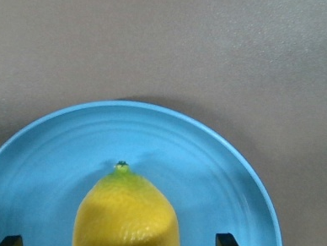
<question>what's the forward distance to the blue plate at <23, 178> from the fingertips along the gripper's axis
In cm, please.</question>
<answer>4.5 cm.</answer>
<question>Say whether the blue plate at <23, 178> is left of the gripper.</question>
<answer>Yep.</answer>
